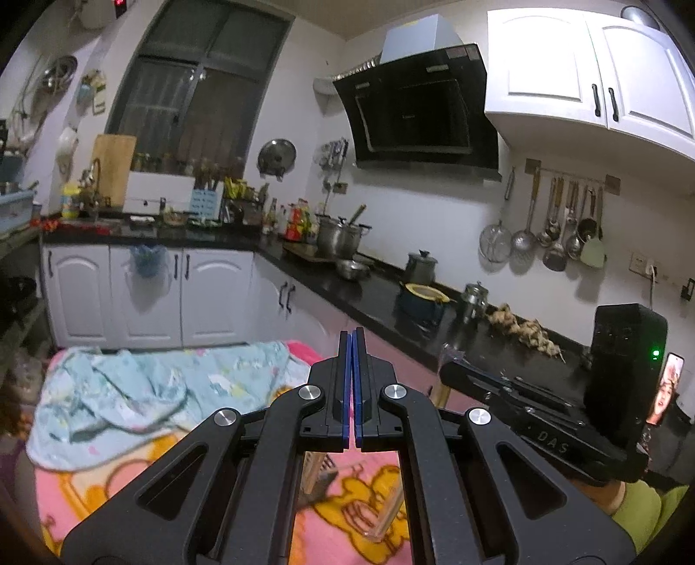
(1) Pick the nearer of pixel (128, 306) and pixel (335, 489).
A: pixel (128, 306)
B: pixel (335, 489)
Solution: B: pixel (335, 489)
(2) Pick the nearer of pixel (398, 404) and pixel (147, 230).
A: pixel (147, 230)
B: pixel (398, 404)
Solution: B: pixel (398, 404)
(3) Pick the nearer of pixel (481, 346) and pixel (412, 158).
A: pixel (412, 158)
B: pixel (481, 346)
Solution: B: pixel (481, 346)
(4) I'm checking: pixel (428, 83) further than 2 meters from the camera?
A: Yes
B: No
Solution: B: No
(5) distance from pixel (335, 489) to pixel (147, 230)?
A: 1.428 meters
B: 0.690 meters
Solution: A: 1.428 meters
(6) I need the actual distance from pixel (481, 346) to pixel (412, 158), not the on-screen one.
A: 0.954 meters
B: 1.419 meters
Solution: A: 0.954 meters
